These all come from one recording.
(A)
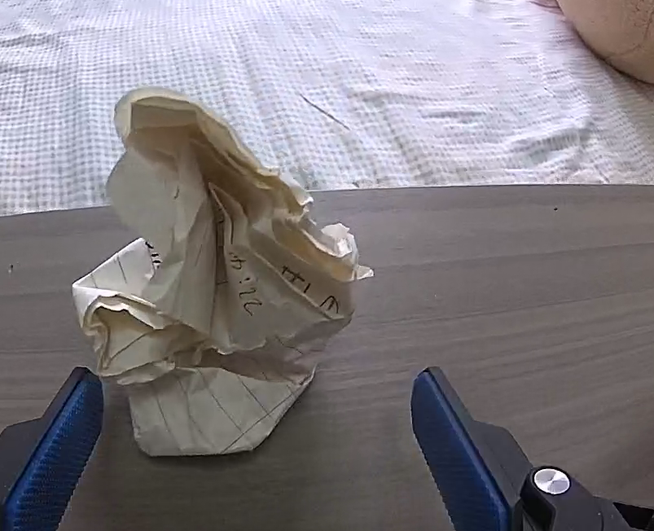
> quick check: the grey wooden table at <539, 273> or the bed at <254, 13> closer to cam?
The grey wooden table
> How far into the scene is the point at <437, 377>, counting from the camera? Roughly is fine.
112 mm
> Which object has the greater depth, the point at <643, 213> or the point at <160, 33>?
The point at <160, 33>
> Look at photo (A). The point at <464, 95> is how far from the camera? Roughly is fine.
404 mm
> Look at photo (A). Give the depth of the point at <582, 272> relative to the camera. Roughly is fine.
183 mm
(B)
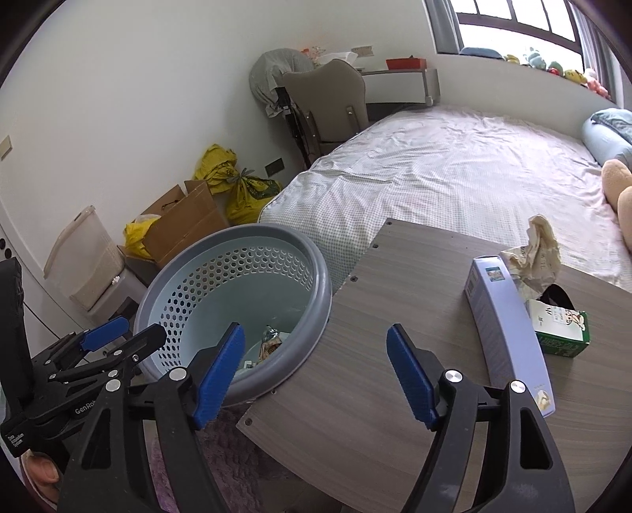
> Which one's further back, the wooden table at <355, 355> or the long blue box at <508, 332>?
The wooden table
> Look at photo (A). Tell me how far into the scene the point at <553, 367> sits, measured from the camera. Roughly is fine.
158 mm
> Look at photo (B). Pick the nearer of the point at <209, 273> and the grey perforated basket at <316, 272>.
The grey perforated basket at <316, 272>
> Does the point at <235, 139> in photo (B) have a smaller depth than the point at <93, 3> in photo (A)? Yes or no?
No
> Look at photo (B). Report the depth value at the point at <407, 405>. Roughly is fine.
158 mm
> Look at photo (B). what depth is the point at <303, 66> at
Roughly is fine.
1124 mm
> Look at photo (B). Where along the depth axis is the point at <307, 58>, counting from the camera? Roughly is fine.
1113 mm
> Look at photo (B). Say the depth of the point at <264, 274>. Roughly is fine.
404 mm
